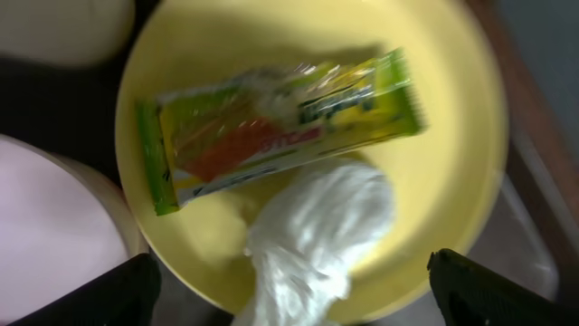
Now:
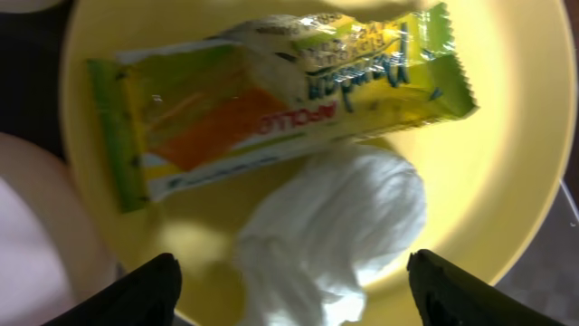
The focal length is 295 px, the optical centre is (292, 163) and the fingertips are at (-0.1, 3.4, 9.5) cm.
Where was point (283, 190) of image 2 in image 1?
[284, 193]
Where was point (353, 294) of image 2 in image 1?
[339, 275]
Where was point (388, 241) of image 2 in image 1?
[367, 233]
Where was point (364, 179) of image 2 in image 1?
[344, 185]
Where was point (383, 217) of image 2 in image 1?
[362, 214]
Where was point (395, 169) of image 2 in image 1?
[369, 176]
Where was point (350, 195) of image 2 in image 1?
[335, 197]
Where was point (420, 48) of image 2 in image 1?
[382, 82]
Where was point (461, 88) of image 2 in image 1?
[413, 111]
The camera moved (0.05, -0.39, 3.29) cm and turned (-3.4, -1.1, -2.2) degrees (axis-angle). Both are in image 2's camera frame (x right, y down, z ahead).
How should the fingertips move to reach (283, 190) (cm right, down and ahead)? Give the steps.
Match in image 1: (284, 193)
Lens distortion: small
Without the rotation = (284, 193) rotated by (3.4, 1.1, 2.2) degrees = (289, 175)
Shift in y = 175 - 190 = -15 px
Pixels from centre = 175 - 163 = 12 px
Depth = (focal length * move down - pixels from centre * move ahead) / shift = (295 * (-0.39) - 12 * 3.29) / (-15) = (-115.05 - 39.48) / (-15) = -154.53 / (-15) = 10.3 cm
Right of the camera = (x - centre x) * depth / focal length = (283 - 292) * 10.3 / 295 = -0.3 cm
Down from the camera = (y - centre y) * depth / focal length = (190 - 163) * 10.3 / 295 = 0.9 cm
From the fingertips = (right, down, depth) - fingertips = (-0.3, 0.9, 10.3) - (-0.1, 3.4, 9.5) = (-0.2, -2.5, 0.8) cm
Between the fingers? no
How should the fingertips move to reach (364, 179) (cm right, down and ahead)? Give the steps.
Match in image 1: (344, 185)
Lens distortion: small
Without the rotation = (344, 185) rotated by (3.4, 1.1, 2.2) degrees = (349, 170)
Shift in x = 349 - 364 = -15 px
Pixels from centre = 349 - 292 = 57 px
Depth = (focal length * move right - pixels from centre * move ahead) / shift = (295 * 0.05 - 57 * 3.29) / (-15) = (14.75 - 187.53) / (-15) = -172.78 / (-15) = 11.5 cm
Right of the camera = (x - centre x) * depth / focal length = (364 - 292) * 11.5 / 295 = 2.8 cm
Down from the camera = (y - centre y) * depth / focal length = (179 - 163) * 11.5 / 295 = 0.6 cm
From the fingertips = (right, down, depth) - fingertips = (2.8, 0.6, 11.5) - (-0.1, 3.4, 9.5) = (2.9, -2.8, 2.0) cm
Between the fingers? no
